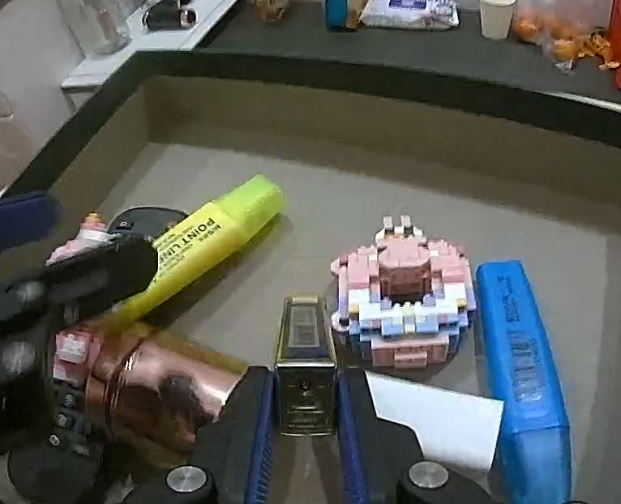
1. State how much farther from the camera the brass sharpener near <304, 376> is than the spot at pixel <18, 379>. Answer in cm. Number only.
3.1
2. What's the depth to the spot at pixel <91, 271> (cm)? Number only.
12.2
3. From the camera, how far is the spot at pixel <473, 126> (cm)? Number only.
21.8
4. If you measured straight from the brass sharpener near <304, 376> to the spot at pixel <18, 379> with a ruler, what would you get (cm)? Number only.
6.2
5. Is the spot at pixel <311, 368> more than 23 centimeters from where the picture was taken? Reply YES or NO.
NO
